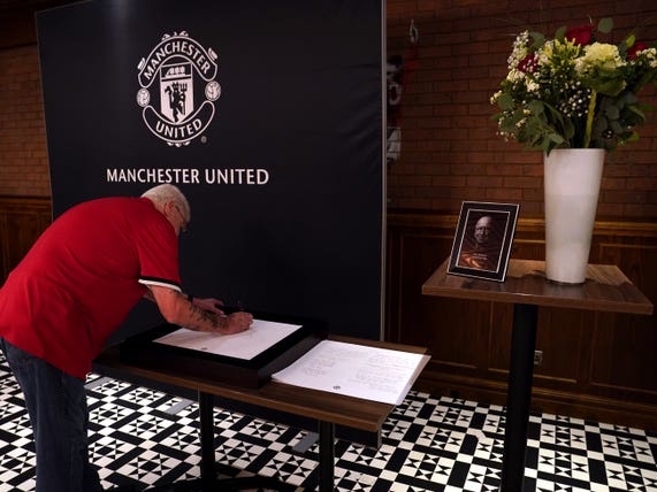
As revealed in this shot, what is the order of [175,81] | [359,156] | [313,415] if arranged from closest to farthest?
[313,415], [359,156], [175,81]

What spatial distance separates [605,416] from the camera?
3.18 meters

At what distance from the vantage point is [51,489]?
5.98ft

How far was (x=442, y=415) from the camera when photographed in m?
3.26

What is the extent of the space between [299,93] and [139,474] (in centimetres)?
204

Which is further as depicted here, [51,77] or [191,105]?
[51,77]

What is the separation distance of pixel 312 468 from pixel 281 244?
45.2 inches

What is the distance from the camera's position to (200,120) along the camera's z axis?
2964 mm

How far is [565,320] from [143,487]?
8.17ft

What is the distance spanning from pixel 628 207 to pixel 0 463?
3.70m

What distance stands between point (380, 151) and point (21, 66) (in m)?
4.42

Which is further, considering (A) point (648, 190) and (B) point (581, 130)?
(A) point (648, 190)

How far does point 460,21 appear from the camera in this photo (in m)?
3.34

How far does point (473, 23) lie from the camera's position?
3310 mm

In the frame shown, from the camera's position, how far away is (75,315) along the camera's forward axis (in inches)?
71.6

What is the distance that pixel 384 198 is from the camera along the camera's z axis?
8.39 feet

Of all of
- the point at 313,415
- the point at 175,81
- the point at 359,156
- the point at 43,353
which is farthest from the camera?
the point at 175,81

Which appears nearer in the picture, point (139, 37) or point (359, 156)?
point (359, 156)

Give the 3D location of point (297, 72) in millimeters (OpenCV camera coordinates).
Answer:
(-155, -860, 2653)

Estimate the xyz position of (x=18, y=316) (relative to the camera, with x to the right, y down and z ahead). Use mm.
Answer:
(-1034, 237, 1773)

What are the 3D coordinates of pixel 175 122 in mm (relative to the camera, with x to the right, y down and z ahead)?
(-880, -711, 3062)

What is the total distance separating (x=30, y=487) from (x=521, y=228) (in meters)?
2.91

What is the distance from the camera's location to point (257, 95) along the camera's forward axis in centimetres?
278
